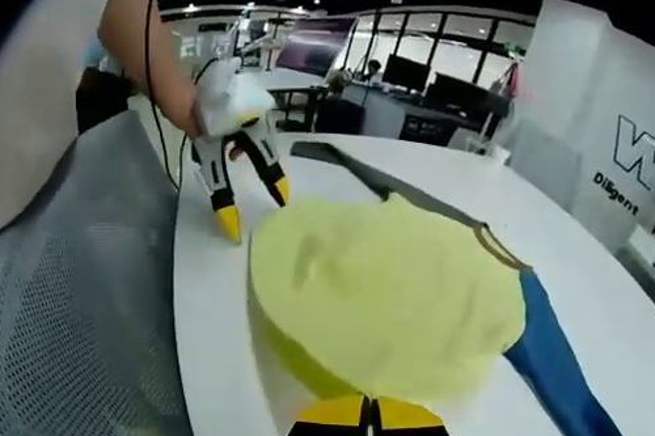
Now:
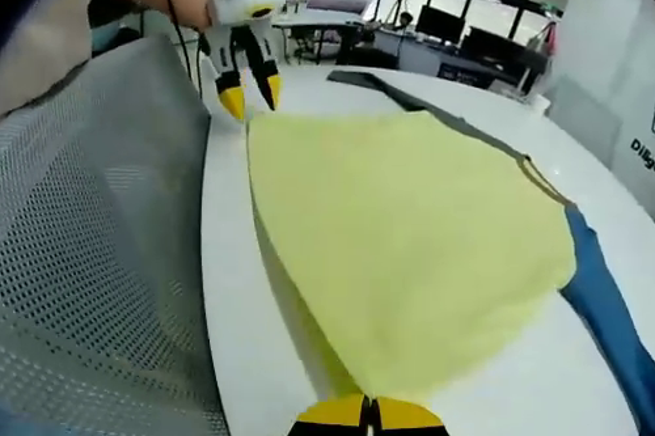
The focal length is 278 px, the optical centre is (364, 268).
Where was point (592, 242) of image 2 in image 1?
[544, 303]
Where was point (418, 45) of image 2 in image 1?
[384, 95]
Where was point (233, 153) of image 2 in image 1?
[207, 244]
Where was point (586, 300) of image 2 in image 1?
[532, 360]
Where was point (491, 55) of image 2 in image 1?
[455, 102]
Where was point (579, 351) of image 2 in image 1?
[526, 411]
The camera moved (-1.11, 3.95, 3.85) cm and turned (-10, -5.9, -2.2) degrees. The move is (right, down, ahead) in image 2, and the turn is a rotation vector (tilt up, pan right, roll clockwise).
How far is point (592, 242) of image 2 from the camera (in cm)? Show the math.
Same point in image 1: (544, 303)
Lens distortion: too large to triangulate
Depth ~ 29.6 cm
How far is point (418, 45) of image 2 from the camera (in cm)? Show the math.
Same point in image 1: (384, 95)
Lens distortion: too large to triangulate
Depth ~ 177.0 cm
